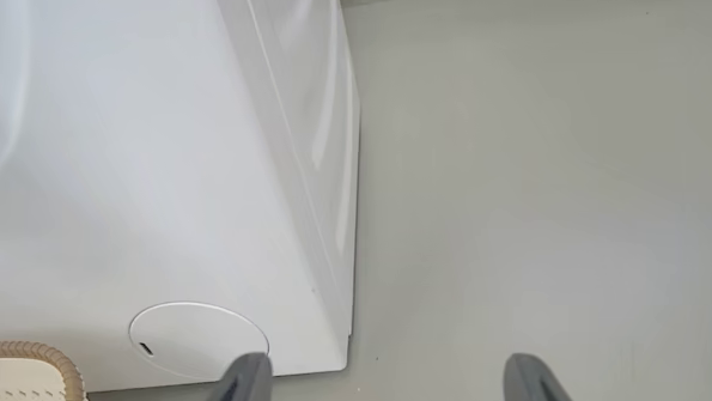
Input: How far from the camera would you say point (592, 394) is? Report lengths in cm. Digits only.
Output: 42.4
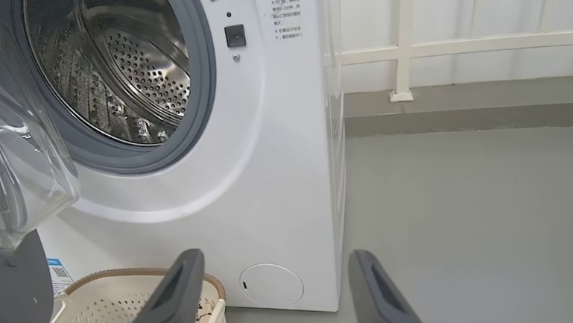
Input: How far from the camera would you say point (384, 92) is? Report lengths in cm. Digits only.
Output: 124.7
